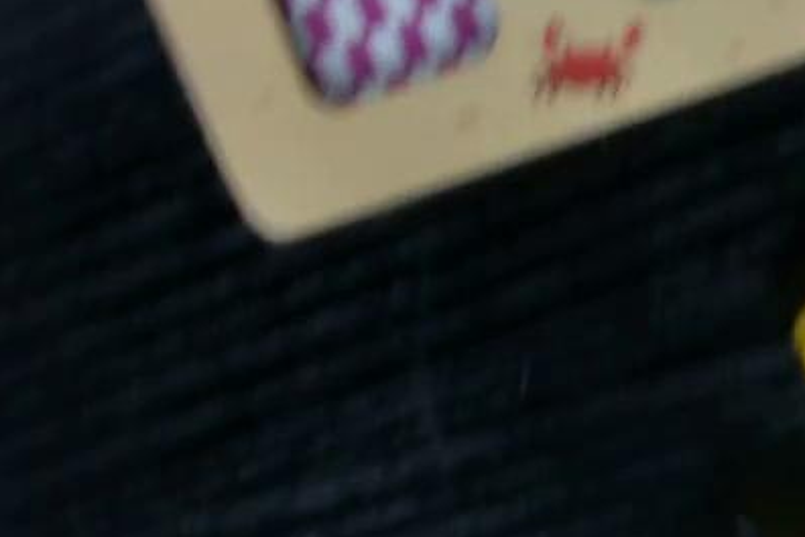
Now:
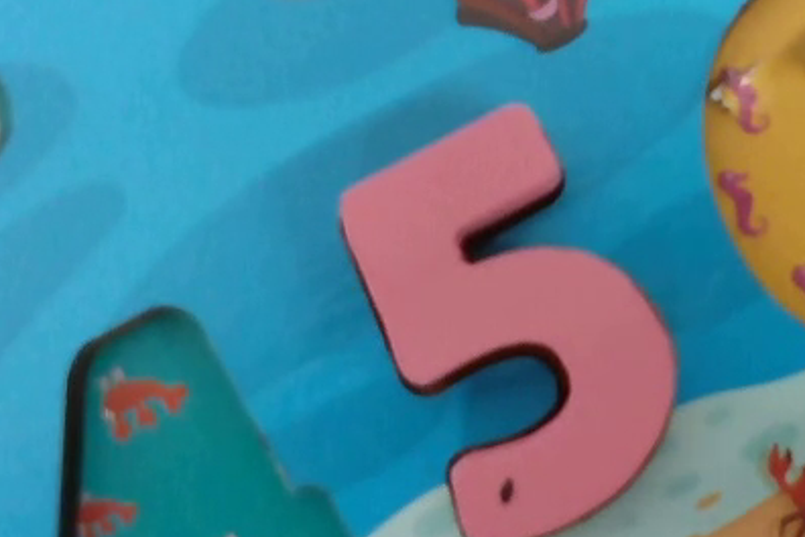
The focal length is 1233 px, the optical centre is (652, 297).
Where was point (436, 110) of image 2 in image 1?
out of view
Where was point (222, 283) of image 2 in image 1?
out of view
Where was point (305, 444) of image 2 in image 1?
out of view
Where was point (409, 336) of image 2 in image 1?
out of view
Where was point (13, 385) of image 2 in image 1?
out of view
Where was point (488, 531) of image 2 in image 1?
out of view
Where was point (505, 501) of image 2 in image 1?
out of view
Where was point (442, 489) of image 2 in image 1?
out of view
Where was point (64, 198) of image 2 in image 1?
out of view
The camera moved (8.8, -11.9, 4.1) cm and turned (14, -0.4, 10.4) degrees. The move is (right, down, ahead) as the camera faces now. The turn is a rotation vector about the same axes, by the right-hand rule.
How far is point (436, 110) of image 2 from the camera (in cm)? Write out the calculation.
Same point in image 1: out of view, so can't triangulate
Depth ≈ 13.9 cm
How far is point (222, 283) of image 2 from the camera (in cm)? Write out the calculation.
Same point in image 1: out of view, so can't triangulate
Depth ≈ 13.7 cm
